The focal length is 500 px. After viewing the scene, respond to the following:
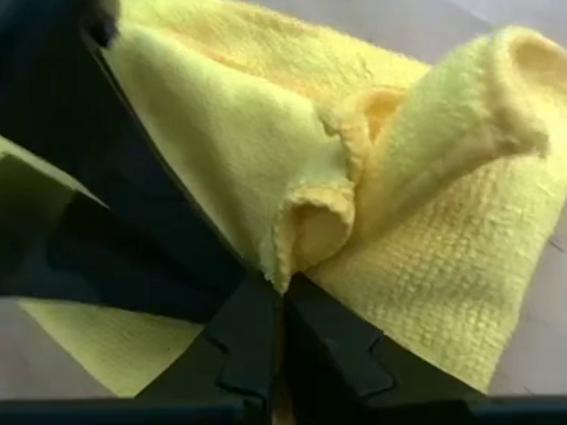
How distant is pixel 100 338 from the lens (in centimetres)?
12.5

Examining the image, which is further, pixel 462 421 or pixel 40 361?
pixel 40 361

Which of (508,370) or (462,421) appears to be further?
(508,370)

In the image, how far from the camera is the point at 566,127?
11.1 cm

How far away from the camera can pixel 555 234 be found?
112 mm

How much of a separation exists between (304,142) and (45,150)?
2.36 inches

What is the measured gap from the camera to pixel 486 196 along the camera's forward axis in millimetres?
102

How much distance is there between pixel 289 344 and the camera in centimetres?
9.2

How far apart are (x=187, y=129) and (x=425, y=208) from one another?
6.5 centimetres

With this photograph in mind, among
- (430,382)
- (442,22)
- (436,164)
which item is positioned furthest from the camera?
(442,22)

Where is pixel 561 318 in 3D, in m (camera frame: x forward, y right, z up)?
(0.106, 0.057, -0.022)

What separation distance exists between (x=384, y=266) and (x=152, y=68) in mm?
83

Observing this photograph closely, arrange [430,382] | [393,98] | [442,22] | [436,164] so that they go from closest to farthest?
[430,382]
[436,164]
[393,98]
[442,22]

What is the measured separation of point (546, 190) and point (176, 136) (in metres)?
0.088

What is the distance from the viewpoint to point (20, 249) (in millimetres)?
86

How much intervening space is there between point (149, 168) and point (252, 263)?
35mm

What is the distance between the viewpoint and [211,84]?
5.09 inches

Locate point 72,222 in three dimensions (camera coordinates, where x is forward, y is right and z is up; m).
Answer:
(0.097, -0.042, -0.002)

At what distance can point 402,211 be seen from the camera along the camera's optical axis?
100mm

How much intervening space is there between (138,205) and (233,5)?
0.254 feet

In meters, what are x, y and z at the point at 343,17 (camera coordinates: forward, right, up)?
(0.145, 0.017, 0.056)

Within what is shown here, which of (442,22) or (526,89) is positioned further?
(442,22)

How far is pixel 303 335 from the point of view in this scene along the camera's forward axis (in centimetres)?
8.4
